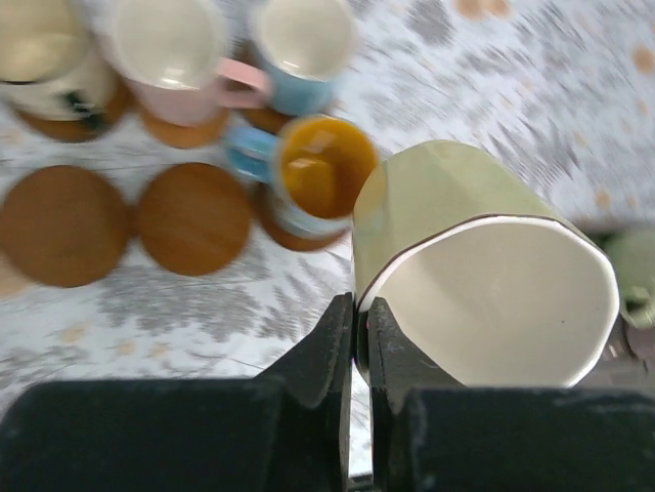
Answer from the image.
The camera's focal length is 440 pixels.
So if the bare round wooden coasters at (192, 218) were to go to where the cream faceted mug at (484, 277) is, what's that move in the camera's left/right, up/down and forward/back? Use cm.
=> 21.4 centimetres right / 4.1 centimetres down / 23.4 centimetres back
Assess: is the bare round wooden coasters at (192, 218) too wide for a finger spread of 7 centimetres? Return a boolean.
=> True
